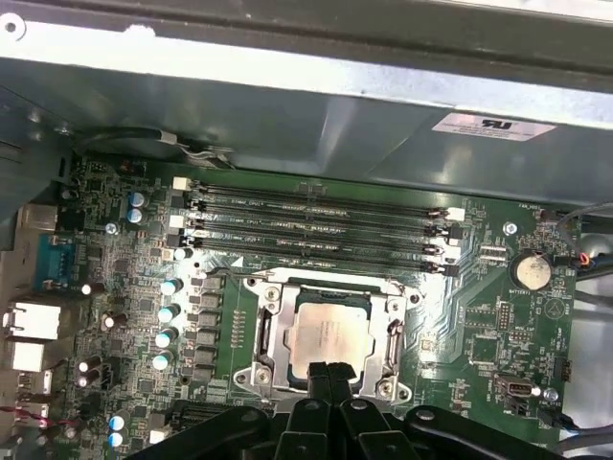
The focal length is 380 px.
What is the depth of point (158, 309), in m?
0.216
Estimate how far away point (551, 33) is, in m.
0.068
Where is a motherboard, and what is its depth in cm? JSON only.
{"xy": [224, 280], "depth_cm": 21.6}
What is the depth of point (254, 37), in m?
0.069
